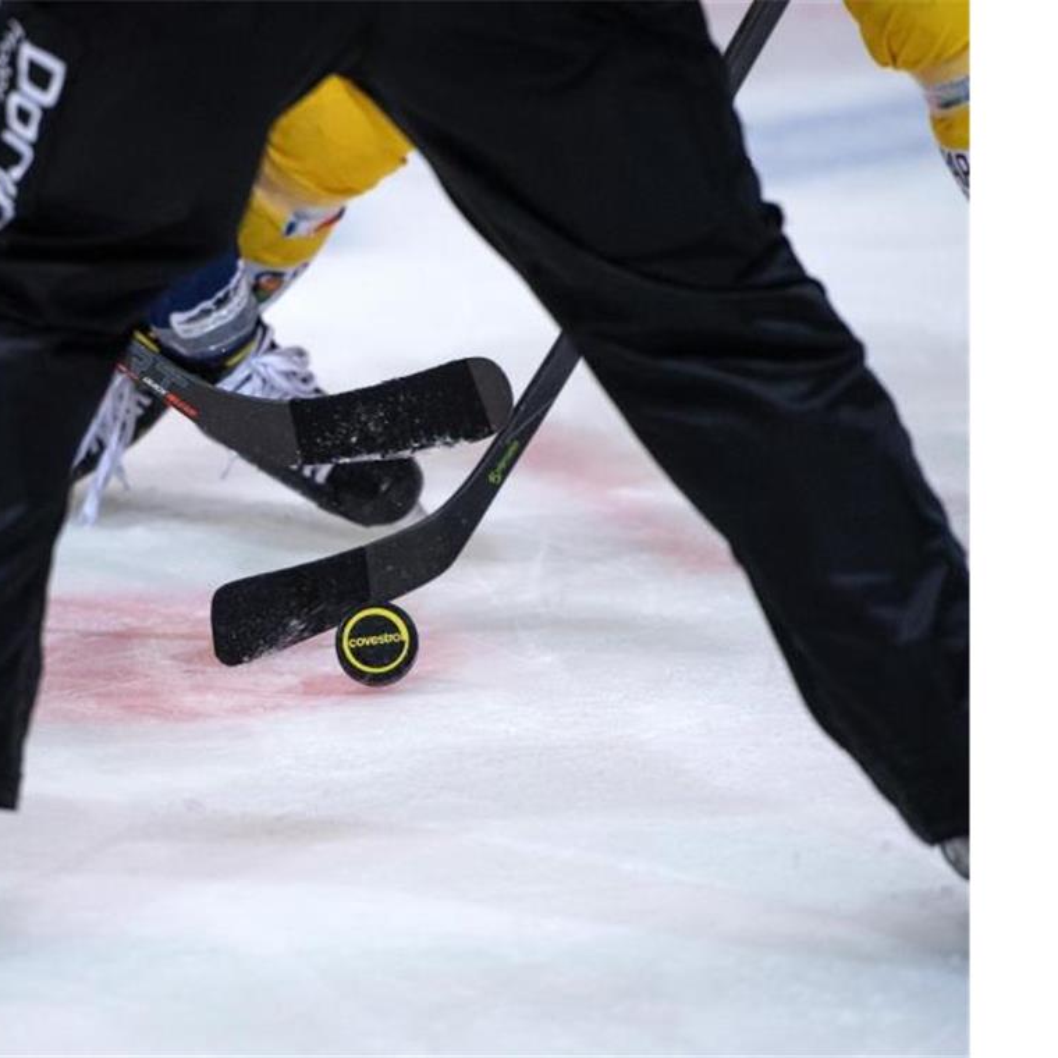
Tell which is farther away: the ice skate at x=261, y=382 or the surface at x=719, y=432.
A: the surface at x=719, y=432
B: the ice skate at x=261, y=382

B

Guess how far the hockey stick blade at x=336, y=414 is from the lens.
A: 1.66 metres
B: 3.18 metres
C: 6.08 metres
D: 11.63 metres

B

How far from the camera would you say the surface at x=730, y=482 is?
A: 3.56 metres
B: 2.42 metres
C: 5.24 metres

B

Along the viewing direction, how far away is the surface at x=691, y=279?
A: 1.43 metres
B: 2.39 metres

B

